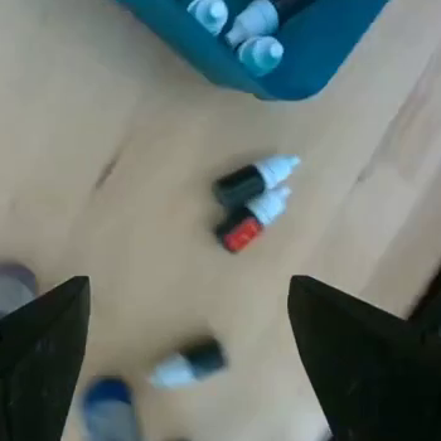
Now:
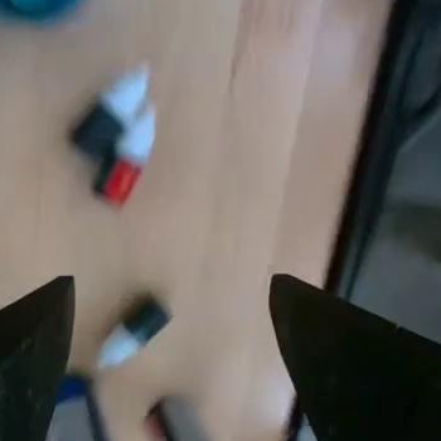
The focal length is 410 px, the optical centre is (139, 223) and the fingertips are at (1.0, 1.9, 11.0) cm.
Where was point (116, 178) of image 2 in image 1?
[239, 231]
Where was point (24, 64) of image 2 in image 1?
[202, 123]
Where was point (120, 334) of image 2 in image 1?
[178, 362]
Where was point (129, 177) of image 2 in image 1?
[249, 233]
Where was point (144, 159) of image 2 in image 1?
[268, 222]
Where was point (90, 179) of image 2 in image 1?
[215, 225]
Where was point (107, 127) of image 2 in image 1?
[254, 185]
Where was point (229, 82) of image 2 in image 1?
[351, 190]
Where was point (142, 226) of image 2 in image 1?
[240, 277]
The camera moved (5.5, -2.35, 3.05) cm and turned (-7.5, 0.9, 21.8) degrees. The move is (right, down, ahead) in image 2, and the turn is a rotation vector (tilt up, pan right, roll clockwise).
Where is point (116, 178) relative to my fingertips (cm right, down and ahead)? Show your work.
Match in image 1: (239, 231)
Lens distortion: small
Corrected for the turn = (239, 231) rotated by (7.5, -0.9, -21.8) degrees = (219, 142)
Parallax in x = 219 - 116 = 103 px
Pixels from centre = 219 - 139 = 80 px
Depth = (focal length × move right - pixels from centre × move ahead) / parallax = (410 × 5.5 - 80 × 3.05) / 103 = (2255 - 244) / 103 = 2011 / 103 = 19.5 cm
Right of the camera = (x - centre x) × depth / focal length = (116 - 139) × 19.5 / 410 = -1.1 cm
Down from the camera = (y - centre y) × depth / focal length = (178 - 223) × 19.5 / 410 = -2.1 cm
From the fingertips = (right, down, depth) - fingertips = (-1.1, -2.1, 19.5) - (1.0, 1.9, 11.0) = (-2.1, -4.0, 8.5) cm
Between the fingers? no
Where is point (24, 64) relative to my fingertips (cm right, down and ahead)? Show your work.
Match in image 1: (202, 123)
Lens distortion: small
Corrected for the turn = (202, 123) rotated by (7.5, -0.9, -21.8) degrees = (144, 49)
Parallax in x = 144 - 24 = 120 px
Pixels from centre = 144 - 139 = 5 px
Depth = (focal length × move right - pixels from centre × move ahead) / parallax = (410 × 5.5 - 5 × 3.05) / 120 = (2255 - 15.25) / 120 = 2239.75 / 120 = 18.7 cm
Right of the camera = (x - centre x) × depth / focal length = (24 - 139) × 18.7 / 410 = -5.2 cm
Down from the camera = (y - centre y) × depth / focal length = (64 - 223) × 18.7 / 410 = -7.3 cm
From the fingertips = (right, down, depth) - fingertips = (-5.2, -7.3, 18.7) - (1.0, 1.9, 11.0) = (-6.2, -9.2, 7.7) cm
Between the fingers? no
